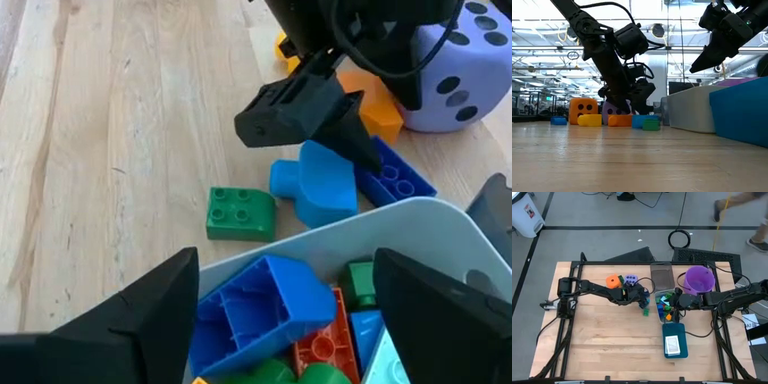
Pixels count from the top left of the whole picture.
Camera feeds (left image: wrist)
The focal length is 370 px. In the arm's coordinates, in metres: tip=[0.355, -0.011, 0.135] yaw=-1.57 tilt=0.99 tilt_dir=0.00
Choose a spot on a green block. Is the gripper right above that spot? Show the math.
Green block: at (360, 282)
Where the gripper would land: (277, 326)
Gap right in the picture: about 0.050 m
Gap up in the picture: about 0.036 m
Picture right, in the arm's axes = (cos(yaw), sin(yaw)) = (cos(-1.57), sin(-1.57)) = (0.001, -1.000)
Picture up, in the arm's axes = (-sin(yaw), cos(yaw)) = (1.000, 0.001)
Move = gap right * picture right + gap up * picture up = 0.050 * (0.001, -1.000) + 0.036 * (1.000, 0.001) = (0.036, -0.050) m
Target = tip + move = (0.355, -0.011) + (0.036, -0.050) = (0.391, -0.061) m
Distance to move = sqrt(0.036^2 + (-0.050)^2) = 0.062 m
Lined up (within 0.02 m)? 0.062 >= 0.02, so no
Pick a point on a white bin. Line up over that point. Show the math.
White bin: at (434, 240)
Where the gripper would land: (277, 326)
Gap right in the picture: about 0.088 m
Gap up in the picture: about 0.051 m
Picture right, in the arm's axes = (cos(yaw), sin(yaw)) = (cos(-1.57), sin(-1.57)) = (0.001, -1.000)
Picture up, in the arm's axes = (-sin(yaw), cos(yaw)) = (1.000, 0.001)
Move = gap right * picture right + gap up * picture up = 0.088 * (0.001, -1.000) + 0.051 * (1.000, 0.001) = (0.051, -0.088) m
Target = tip + move = (0.355, -0.011) + (0.051, -0.088) = (0.406, -0.099) m
Distance to move = sqrt(0.051^2 + (-0.088)^2) = 0.102 m
Lined up before moving (within 0.02 m)? 0.102 >= 0.02, so no
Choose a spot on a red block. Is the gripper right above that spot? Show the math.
Red block: at (326, 342)
Where the gripper would land: (277, 326)
Gap right in the picture: about 0.027 m
Gap up in the picture: about 0.003 m
Picture right, in the arm's axes = (cos(yaw), sin(yaw)) = (cos(-1.57), sin(-1.57)) = (0.001, -1.000)
Picture up, in the arm's axes = (-sin(yaw), cos(yaw)) = (1.000, 0.001)
Move = gap right * picture right + gap up * picture up = 0.027 * (0.001, -1.000) + 0.003 * (1.000, 0.001) = (0.003, -0.027) m
Target = tip + move = (0.355, -0.011) + (0.003, -0.027) = (0.358, -0.038) m
Distance to move = sqrt(0.003^2 + (-0.027)^2) = 0.027 m
Lined up (within 0.02 m)? 0.027 >= 0.02, so no
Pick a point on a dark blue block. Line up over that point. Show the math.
Dark blue block: at (395, 175)
Where the gripper would land: (277, 326)
Gap right in the picture: about 0.092 m
Gap up in the picture: about 0.122 m
Picture right, in the arm's axes = (cos(yaw), sin(yaw)) = (cos(-1.57), sin(-1.57)) = (0.001, -1.000)
Picture up, in the arm's axes = (-sin(yaw), cos(yaw)) = (1.000, 0.001)
Move = gap right * picture right + gap up * picture up = 0.092 * (0.001, -1.000) + 0.122 * (1.000, 0.001) = (0.122, -0.092) m
Target = tip + move = (0.355, -0.011) + (0.122, -0.092) = (0.477, -0.103) m
Distance to move = sqrt(0.122^2 + (-0.092)^2) = 0.153 m
Lined up before moving (within 0.02 m)? 0.153 >= 0.02, so no
